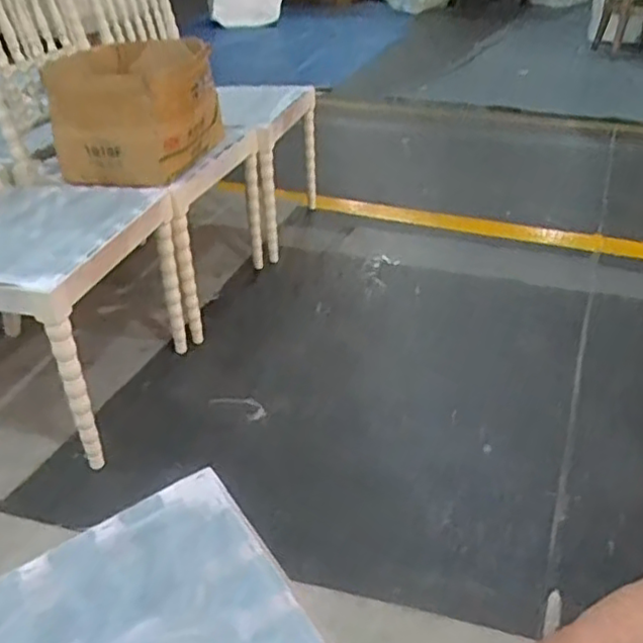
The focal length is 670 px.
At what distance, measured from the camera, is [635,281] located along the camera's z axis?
1.888m

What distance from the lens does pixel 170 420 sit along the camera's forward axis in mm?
1526

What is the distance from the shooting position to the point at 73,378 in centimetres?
126.5

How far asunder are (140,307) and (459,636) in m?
1.214

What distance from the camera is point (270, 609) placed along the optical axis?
611 millimetres

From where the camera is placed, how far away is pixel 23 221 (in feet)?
4.595

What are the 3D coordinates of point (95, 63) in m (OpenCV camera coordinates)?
(-0.546, -0.624, 1.621)

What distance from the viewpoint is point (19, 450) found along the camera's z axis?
1.446 meters

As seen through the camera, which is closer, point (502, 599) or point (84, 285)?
point (502, 599)

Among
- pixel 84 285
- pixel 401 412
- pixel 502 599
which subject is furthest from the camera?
pixel 401 412

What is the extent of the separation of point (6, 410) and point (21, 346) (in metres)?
0.294

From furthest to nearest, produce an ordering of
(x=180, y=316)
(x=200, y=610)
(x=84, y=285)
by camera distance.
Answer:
1. (x=180, y=316)
2. (x=84, y=285)
3. (x=200, y=610)

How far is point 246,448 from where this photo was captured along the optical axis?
4.687 feet

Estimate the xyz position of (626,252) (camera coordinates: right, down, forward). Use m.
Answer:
(0.916, -0.208, 2.016)

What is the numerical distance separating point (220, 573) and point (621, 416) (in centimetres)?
128.0

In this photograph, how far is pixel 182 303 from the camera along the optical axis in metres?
1.697

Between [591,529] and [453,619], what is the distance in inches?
12.24

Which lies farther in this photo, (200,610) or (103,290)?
(103,290)

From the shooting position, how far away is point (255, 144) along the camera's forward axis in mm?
1840

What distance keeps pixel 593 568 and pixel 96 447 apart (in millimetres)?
958

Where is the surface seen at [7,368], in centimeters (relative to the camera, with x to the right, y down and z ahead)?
(-85.2, 12.8, 182.1)

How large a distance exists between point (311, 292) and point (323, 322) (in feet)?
0.531

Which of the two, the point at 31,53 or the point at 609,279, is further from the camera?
the point at 609,279
